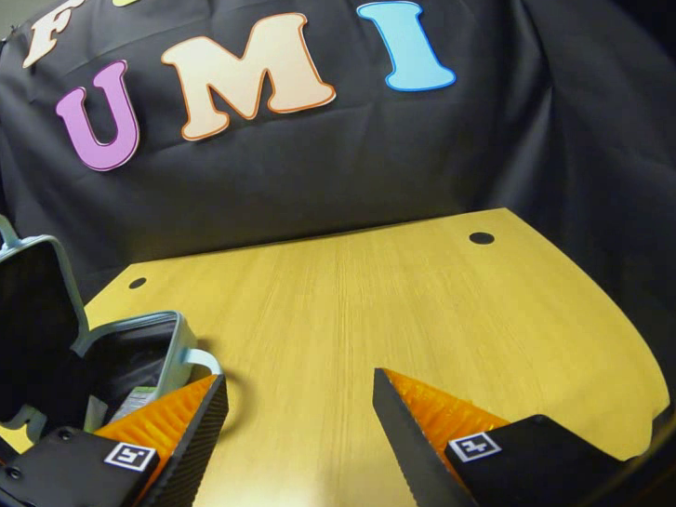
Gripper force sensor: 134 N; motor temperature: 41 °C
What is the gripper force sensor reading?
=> The gripper force sensor reads 134 N.
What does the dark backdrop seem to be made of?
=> It seems to be made of black fabric.
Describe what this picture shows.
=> A gripper with two orange and black fingers faces a mostly bare table with an open light blue case at the left, in front of a black cloth with colorful letters on it.
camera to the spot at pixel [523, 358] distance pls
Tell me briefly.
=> The spot at pixel [523, 358] has a depth from the camera of 31.1 cm.
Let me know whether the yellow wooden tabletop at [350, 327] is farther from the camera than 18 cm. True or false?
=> true
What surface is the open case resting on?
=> A yellowish wood-look tabletop
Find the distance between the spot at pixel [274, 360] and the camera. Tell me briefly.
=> The z-distance from the camera to the spot at pixel [274, 360] is 40.7 cm.
